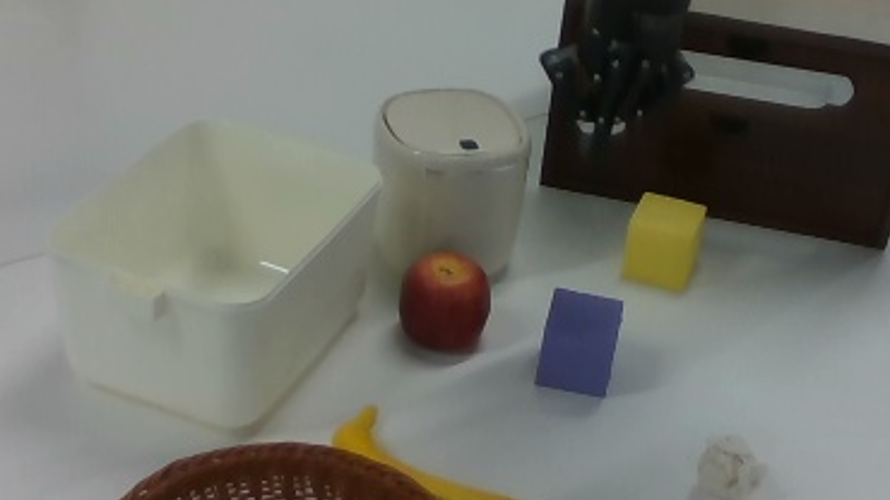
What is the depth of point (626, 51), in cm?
111.7
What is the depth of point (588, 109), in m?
1.153
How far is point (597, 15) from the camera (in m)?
1.086
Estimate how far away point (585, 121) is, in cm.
116.0
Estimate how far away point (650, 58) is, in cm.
112.0
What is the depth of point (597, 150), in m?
1.188
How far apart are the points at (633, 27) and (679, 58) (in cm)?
8.4
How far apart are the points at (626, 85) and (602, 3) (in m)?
0.085
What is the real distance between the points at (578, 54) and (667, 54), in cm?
7.3
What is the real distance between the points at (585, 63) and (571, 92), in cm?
2.6
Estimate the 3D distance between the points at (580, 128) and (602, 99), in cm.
4.5
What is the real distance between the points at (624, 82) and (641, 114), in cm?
3.6
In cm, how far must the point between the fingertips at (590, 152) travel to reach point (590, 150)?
1.8
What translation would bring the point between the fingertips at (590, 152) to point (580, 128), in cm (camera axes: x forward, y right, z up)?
-2.1, -0.9, 1.8
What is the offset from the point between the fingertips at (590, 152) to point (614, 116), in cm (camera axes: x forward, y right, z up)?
-3.7, 1.6, 2.6
